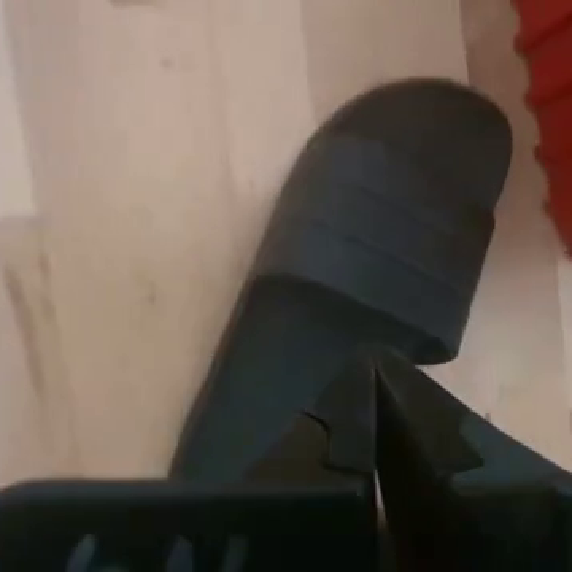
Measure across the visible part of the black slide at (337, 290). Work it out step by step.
Physical size: about 9.9 cm
Edge pixels: (256, 257), (460, 341)
Size in the image = sqrt((460 - 256)^2 + (341 - 257)^2) = 221 px
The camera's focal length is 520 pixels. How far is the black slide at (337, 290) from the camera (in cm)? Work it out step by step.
Distance = focal length * physical size / size in the image = 520 * 9.9 / 221 = 23.3 cm
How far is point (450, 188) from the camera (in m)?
0.237
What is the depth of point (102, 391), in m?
0.257
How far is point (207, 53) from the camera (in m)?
0.261
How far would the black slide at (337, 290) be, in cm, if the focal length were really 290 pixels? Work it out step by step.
Distance = focal length * physical size / size in the image = 290 * 9.9 / 221 = 13.0 cm
